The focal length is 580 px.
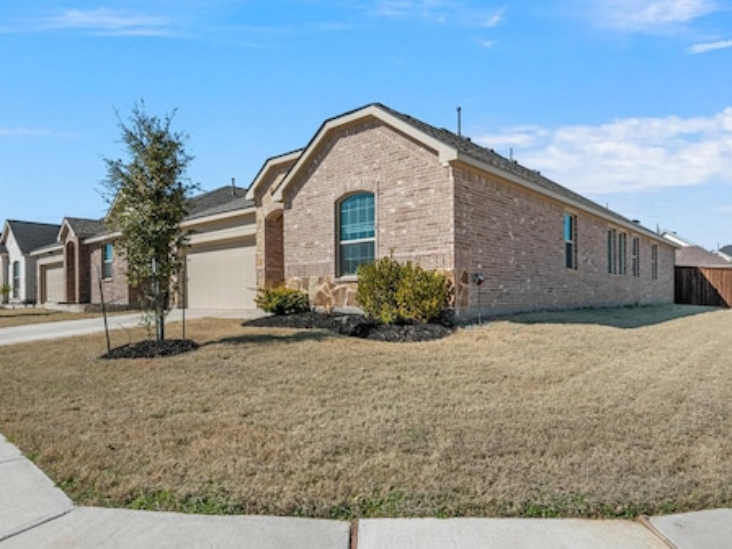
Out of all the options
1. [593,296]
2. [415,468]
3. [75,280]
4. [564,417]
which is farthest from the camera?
[75,280]

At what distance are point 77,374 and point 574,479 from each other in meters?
7.10

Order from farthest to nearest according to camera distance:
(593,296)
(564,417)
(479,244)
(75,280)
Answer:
1. (75,280)
2. (593,296)
3. (479,244)
4. (564,417)

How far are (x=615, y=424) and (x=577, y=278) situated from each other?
1322cm

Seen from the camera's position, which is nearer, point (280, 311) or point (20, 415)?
point (20, 415)

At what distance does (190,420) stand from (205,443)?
0.80m

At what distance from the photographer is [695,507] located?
404cm

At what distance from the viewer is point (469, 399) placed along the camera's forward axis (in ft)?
21.2

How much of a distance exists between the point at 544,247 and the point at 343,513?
13.5 metres

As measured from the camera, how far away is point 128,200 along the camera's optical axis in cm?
1010

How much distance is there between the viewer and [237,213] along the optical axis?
18.6m

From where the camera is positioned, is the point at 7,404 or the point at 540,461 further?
the point at 7,404

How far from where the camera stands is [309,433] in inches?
208

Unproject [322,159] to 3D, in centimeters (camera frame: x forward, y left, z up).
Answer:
(1486, 112, 297)

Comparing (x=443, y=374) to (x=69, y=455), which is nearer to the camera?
(x=69, y=455)

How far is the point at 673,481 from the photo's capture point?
14.3 feet

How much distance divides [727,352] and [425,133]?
6.96m

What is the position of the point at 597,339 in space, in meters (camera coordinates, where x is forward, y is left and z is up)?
(10.86, -4.16, -1.15)

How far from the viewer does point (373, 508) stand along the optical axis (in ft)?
12.8

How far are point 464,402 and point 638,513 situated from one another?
252cm

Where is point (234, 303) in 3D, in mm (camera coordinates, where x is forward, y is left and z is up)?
(19363, 4417, -950)

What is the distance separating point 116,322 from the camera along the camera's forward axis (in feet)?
55.7

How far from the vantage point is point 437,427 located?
18.0 ft
